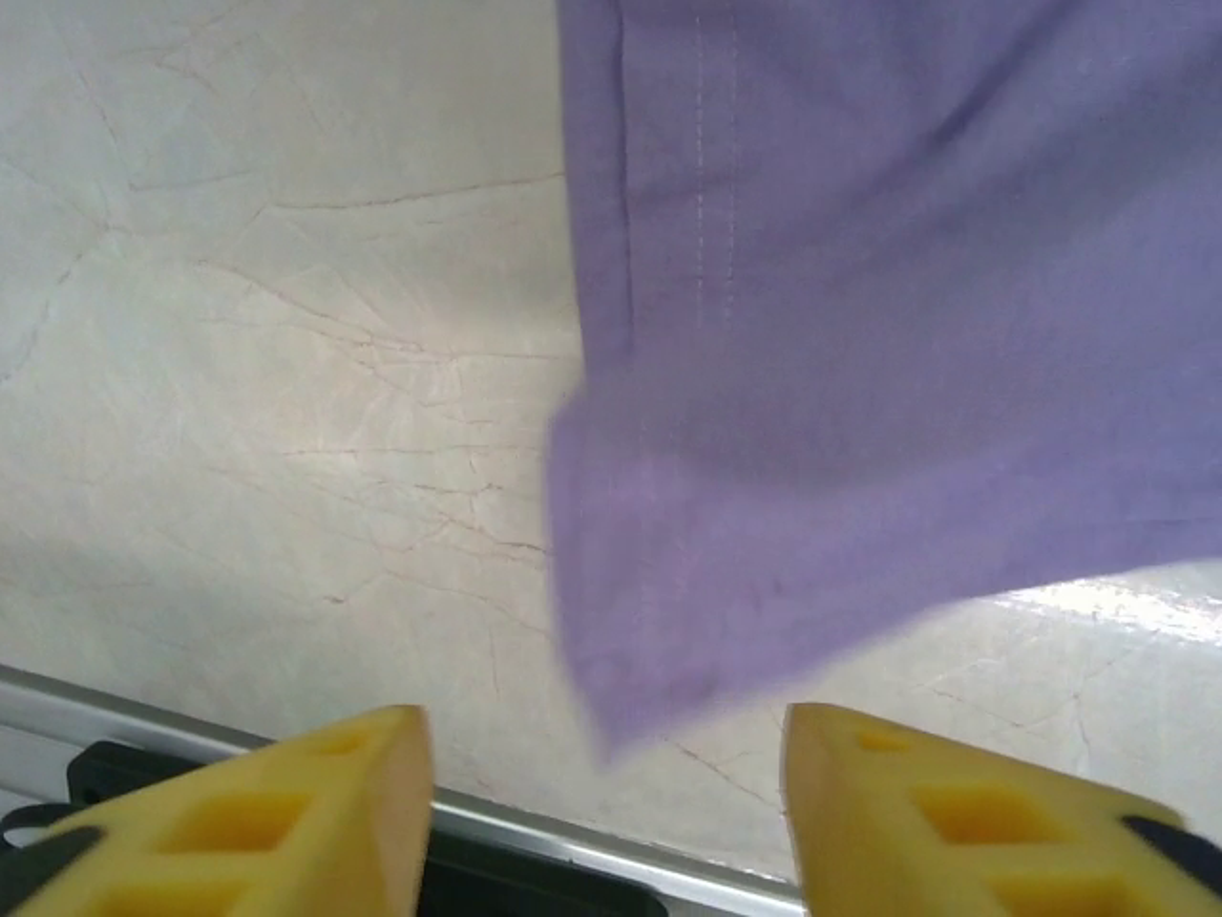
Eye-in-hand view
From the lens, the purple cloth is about 153 millimeters away.
